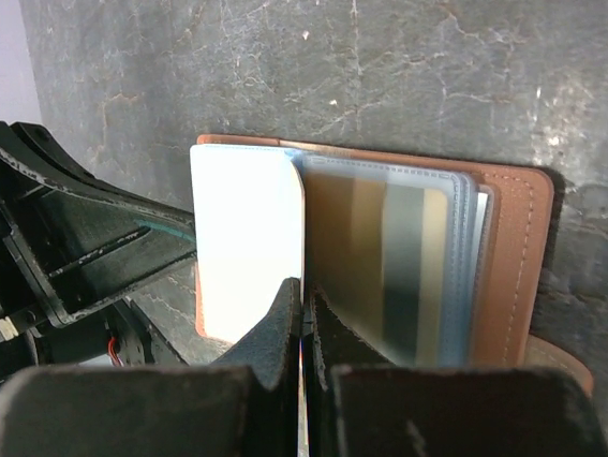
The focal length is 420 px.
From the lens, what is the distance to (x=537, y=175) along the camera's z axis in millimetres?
94

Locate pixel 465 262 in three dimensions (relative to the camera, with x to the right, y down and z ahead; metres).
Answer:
(0.043, 0.009, 0.110)

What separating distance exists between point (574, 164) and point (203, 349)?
246 millimetres

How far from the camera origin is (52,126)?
494mm

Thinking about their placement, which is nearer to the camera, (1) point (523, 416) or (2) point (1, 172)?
(1) point (523, 416)

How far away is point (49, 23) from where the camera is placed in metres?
0.404

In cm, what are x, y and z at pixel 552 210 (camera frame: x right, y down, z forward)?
(5.7, -0.4, 9.5)

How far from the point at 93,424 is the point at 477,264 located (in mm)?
98

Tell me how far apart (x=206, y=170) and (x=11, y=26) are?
531mm

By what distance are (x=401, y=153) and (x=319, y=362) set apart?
0.070m

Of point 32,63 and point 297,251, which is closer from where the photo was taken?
point 297,251

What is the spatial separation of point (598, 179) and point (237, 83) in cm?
14.1

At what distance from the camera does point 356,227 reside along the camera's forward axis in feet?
0.447

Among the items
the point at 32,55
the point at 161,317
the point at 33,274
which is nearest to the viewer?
the point at 33,274

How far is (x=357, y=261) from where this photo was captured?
0.454ft

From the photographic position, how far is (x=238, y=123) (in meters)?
0.188

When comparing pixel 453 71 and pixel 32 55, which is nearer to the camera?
pixel 453 71

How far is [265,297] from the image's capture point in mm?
181

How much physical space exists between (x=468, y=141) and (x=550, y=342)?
5.4 centimetres

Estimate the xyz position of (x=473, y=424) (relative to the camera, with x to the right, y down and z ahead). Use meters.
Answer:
(0.013, 0.015, 0.031)

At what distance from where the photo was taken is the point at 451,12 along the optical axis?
10.4 cm

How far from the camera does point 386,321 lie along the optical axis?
13.3 cm

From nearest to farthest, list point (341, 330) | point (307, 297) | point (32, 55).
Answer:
1. point (341, 330)
2. point (307, 297)
3. point (32, 55)
